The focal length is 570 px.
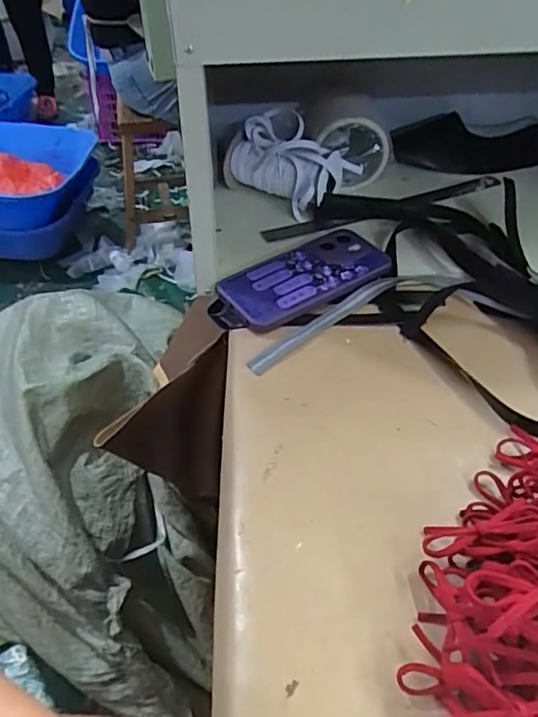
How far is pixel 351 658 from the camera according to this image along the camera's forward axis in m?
0.321

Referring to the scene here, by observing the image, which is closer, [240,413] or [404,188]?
[240,413]

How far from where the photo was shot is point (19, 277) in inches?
67.77

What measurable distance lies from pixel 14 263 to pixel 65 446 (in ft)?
3.676

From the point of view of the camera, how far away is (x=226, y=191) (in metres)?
0.688

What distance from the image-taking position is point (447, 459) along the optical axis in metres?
0.418

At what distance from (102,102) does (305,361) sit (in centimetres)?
190.4

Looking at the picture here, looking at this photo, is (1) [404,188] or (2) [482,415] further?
(1) [404,188]

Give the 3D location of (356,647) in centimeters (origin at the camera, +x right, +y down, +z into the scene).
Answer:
(5.0, 16.5, 32.6)

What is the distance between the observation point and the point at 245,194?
2.275 ft

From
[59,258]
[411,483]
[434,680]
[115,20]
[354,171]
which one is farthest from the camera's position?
[59,258]

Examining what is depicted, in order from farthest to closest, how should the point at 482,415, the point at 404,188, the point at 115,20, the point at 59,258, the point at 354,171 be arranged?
the point at 59,258, the point at 115,20, the point at 404,188, the point at 354,171, the point at 482,415

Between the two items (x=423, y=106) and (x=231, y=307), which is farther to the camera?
(x=423, y=106)

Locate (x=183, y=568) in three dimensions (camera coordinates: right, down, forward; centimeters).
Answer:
(-11.5, 28.3, 76.8)

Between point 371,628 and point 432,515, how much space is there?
3.52 inches

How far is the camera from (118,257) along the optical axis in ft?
5.709

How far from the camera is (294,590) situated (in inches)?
13.79

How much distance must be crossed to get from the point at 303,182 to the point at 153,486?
0.448 metres

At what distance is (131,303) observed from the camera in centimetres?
98.4

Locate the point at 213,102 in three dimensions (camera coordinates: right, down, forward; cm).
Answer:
(-6.7, -30.9, 68.5)

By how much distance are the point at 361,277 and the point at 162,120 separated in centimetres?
108.6

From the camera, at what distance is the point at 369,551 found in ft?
1.211

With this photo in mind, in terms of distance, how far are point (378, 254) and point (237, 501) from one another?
302 mm
